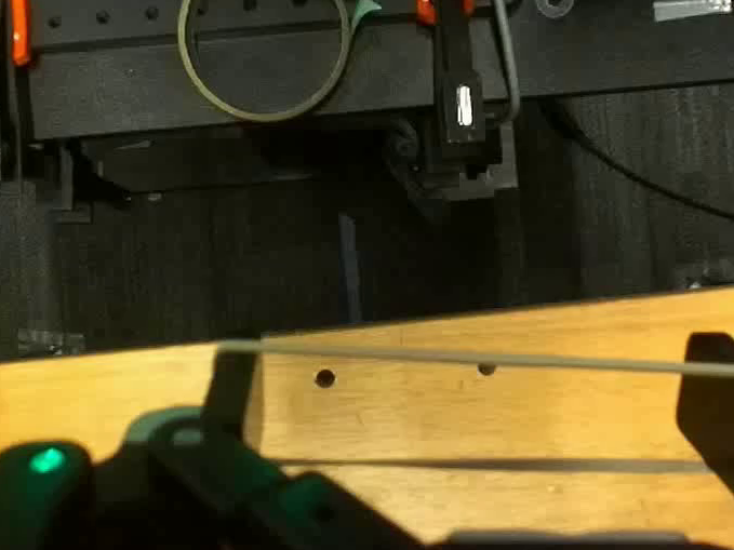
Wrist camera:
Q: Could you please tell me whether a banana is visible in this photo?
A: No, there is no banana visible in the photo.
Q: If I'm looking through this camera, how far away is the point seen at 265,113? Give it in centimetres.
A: 44.9 centimeters.
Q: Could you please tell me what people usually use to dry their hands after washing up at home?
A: A towel
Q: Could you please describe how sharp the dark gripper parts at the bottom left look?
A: Somewhat blurry
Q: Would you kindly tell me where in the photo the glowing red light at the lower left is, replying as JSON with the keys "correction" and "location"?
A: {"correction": "The glowing light is green, not red.", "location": "lower left"}
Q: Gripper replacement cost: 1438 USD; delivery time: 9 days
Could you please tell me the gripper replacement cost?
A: 1438 USD
